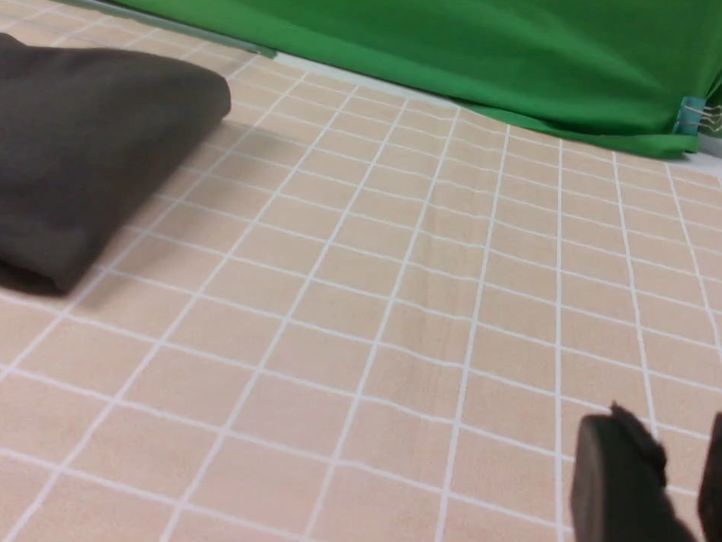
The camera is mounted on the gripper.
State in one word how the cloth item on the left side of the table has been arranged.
Folded
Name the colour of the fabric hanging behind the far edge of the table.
Bright green
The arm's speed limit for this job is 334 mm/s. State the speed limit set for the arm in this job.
The arm's speed limit is 334 mm/s.
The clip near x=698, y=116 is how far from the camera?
Roughly 56.1 cm from the viewpoint.
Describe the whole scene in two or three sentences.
A table surface covered in a beige material with a white grid pattern fills most of the view, with a dark folded cloth item at the left. Green fabric hangs along the far edge, with a small blue clip near its right end. Dark gripper parts are visible in the lower right corner.
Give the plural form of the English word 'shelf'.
The plural of 'shelf' is 'shelves'.
